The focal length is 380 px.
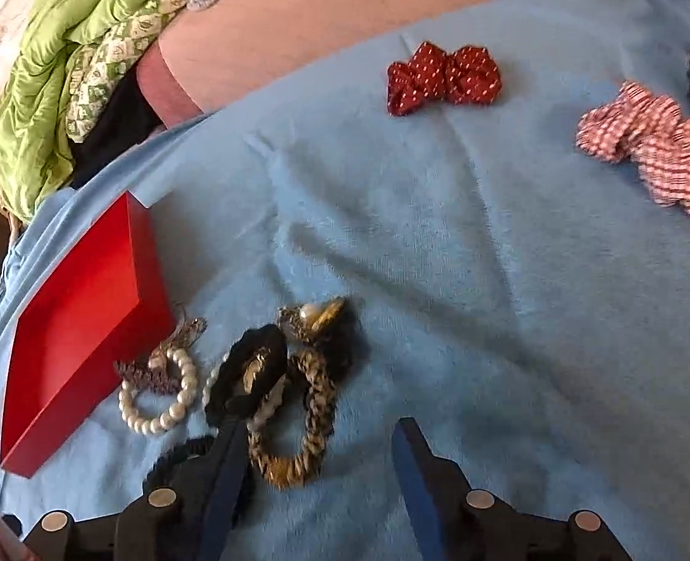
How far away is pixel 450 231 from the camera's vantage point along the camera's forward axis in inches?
7.43

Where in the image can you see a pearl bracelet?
(159,420)

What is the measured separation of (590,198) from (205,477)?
0.667 ft

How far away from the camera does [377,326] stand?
0.171m

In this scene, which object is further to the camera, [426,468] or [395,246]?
[395,246]

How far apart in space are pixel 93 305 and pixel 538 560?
1.341ft

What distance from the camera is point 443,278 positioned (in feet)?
0.571

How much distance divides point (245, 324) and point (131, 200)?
0.259 meters

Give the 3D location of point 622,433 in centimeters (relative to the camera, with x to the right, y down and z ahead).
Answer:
(10.0, 4.9, 9.8)

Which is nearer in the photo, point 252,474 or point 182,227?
point 252,474

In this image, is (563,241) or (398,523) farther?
(563,241)

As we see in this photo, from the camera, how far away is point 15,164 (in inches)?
21.62

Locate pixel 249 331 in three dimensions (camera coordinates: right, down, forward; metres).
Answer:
(-0.049, 0.026, 0.189)

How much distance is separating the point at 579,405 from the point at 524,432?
0.077 ft

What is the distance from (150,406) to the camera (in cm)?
20.8

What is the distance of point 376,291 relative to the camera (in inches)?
7.26

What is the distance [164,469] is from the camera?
15.3 centimetres

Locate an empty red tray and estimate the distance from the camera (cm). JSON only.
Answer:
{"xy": [31, 445], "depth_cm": 21.2}

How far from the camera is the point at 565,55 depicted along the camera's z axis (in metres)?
0.236
